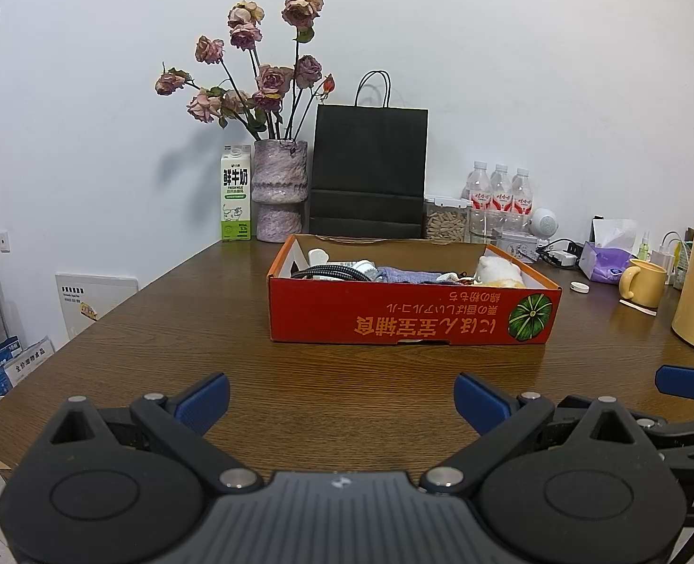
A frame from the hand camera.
**Question:** Estimate how far from the lens pixel (x=538, y=487) is. Report lengths in mm. Leave out the unit.
**Answer:** 50

**Question:** Estimate how far from the lens pixel (x=283, y=115) is. Report lengths in mm. Leave out the unit.
**Answer:** 732

**Question:** Estimate how far from the lens pixel (x=229, y=48) is. Report lengths in mm. Leave out the unit.
**Answer:** 758

**Question:** Estimate how far from the lens pixel (x=476, y=395) is. Report lengths in mm. Leave out the unit.
**Answer:** 117

**Question:** Estimate how far from the lens pixel (x=398, y=34) is. Report lengths in mm. Leave out the unit.
**Answer:** 735

**Question:** Estimate how far from the lens pixel (x=154, y=321) is. Report lengths in mm. Leave out the unit.
**Answer:** 386

**Question:** Tell me the distance from the camera to pixel (x=46, y=298). Report lengths in mm. Leave out the unit.
**Answer:** 1016

